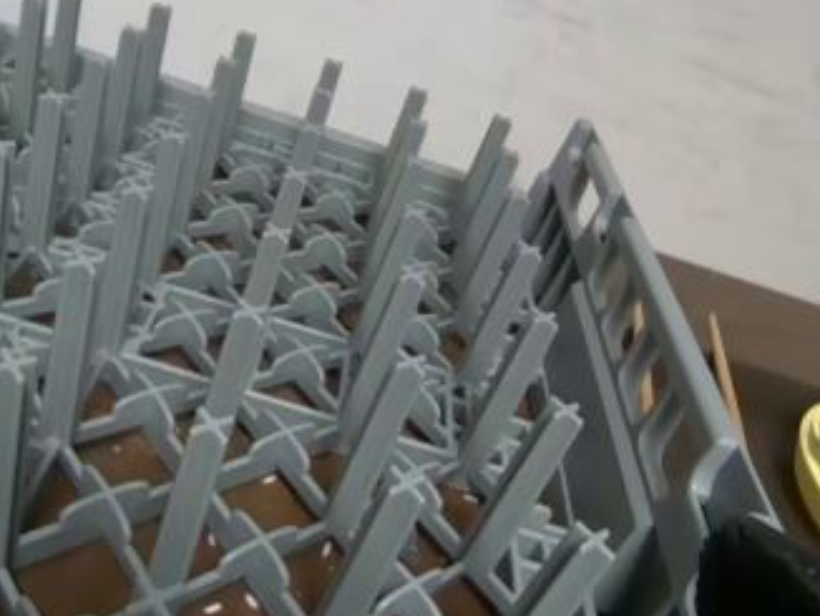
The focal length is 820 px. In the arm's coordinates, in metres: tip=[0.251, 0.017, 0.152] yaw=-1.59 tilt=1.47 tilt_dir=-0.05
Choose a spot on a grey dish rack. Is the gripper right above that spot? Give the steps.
Grey dish rack: at (393, 401)
Going straight down, the gripper lands: below the picture
Gap right in the picture ≈ 0.050 m
Gap up in the picture ≈ 0.138 m
Picture right, in the arm's axes = (cos(yaw), sin(yaw)) = (cos(-1.59), sin(-1.59)) = (-0.019, -1.000)
Picture up, in the arm's axes = (-sin(yaw), cos(yaw)) = (1.000, -0.019)
Move = gap right × picture right + gap up × picture up = 0.050 × (-0.019, -1.000) + 0.138 × (1.000, -0.019) = (0.137, -0.053) m
Goal = tip + move = (0.251, 0.017) + (0.137, -0.053) = (0.388, -0.036) m
Distance to move = √(0.137² + (-0.053)²) = 0.147 m
Lined up (within 0.02 m)? 0.147 ≥ 0.02, so no
